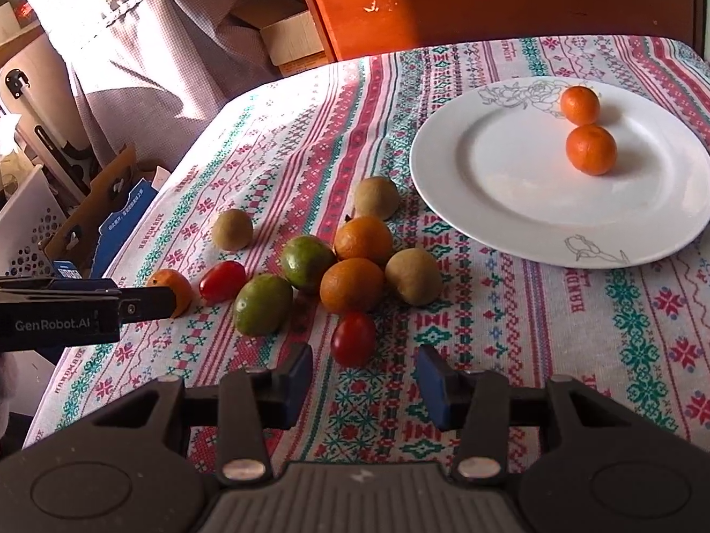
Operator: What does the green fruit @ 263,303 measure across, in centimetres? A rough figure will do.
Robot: Approx. 3 cm
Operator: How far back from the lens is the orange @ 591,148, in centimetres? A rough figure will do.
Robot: Approx. 20 cm
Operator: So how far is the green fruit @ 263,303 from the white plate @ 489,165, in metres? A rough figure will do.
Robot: Approx. 0.16 m
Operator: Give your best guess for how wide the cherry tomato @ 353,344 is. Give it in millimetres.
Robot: Approx. 20 mm
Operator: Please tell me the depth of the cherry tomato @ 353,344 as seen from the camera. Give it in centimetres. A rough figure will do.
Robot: Approx. 17 cm
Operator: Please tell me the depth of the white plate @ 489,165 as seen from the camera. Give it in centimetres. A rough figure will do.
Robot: Approx. 24 cm
